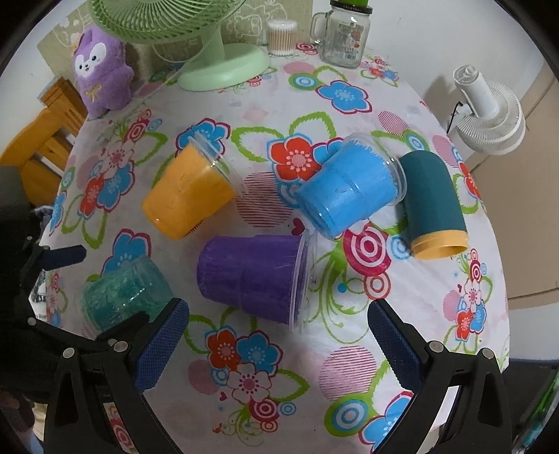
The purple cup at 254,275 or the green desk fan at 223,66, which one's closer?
Closer: the purple cup
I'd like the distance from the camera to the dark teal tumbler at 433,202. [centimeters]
Roughly 16 cm.
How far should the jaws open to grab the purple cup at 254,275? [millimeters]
54 mm or so.
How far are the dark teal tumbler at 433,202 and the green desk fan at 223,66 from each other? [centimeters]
Straight line: 37 cm.
